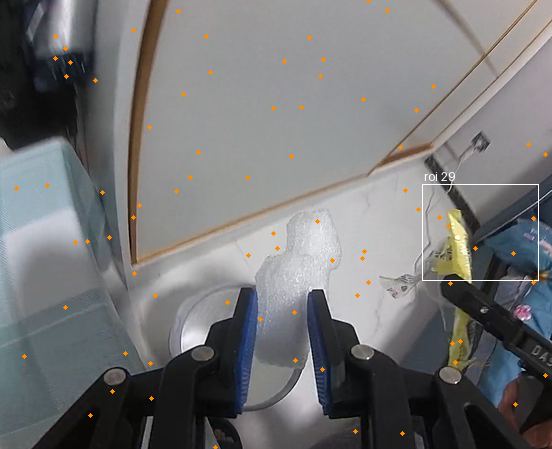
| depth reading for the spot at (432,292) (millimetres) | 814 |
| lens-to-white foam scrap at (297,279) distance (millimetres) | 136 |
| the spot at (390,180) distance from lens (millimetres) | 1022 |
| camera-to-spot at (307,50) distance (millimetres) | 219 |
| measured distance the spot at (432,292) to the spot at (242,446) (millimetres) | 720 |
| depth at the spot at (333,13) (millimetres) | 188 |
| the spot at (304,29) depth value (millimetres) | 194 |
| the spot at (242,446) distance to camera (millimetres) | 406 |
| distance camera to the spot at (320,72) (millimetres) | 258 |
